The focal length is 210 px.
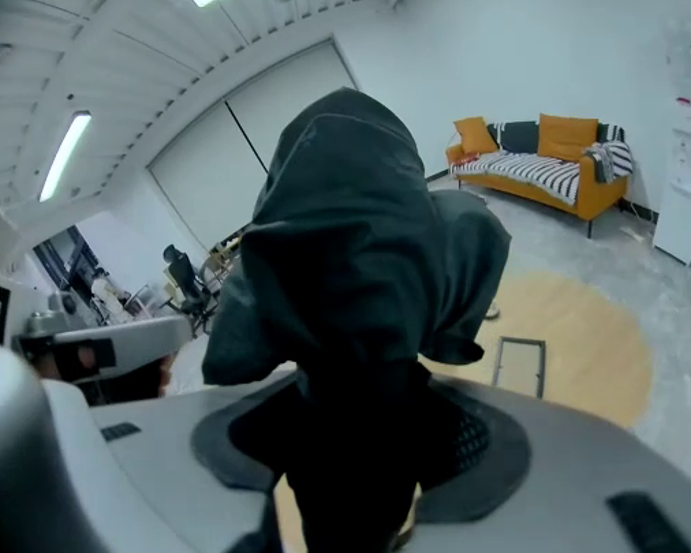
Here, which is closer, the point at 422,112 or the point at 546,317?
the point at 546,317

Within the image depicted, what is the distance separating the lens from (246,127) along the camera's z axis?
7.942ft

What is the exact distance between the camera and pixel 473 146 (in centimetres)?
178.6

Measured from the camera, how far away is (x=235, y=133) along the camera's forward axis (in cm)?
243.4

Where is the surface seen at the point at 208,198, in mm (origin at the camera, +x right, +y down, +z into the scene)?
(-2181, -1215, 2871)

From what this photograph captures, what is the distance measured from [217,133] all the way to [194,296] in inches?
90.45

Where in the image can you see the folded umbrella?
(344, 266)

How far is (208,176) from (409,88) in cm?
313.0

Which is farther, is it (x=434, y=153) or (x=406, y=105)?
(x=434, y=153)

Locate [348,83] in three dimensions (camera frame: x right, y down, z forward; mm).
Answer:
(-8, -2644, 2229)

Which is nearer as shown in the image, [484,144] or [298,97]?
[484,144]

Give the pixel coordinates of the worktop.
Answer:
[593, 348]

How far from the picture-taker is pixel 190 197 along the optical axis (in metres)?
2.815

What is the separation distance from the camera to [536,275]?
0.468m

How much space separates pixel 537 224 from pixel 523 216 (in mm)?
168

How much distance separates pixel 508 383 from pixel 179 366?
341.9 cm

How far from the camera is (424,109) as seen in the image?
223.8 centimetres

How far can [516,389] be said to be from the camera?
30.8 cm

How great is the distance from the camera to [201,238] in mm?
3199
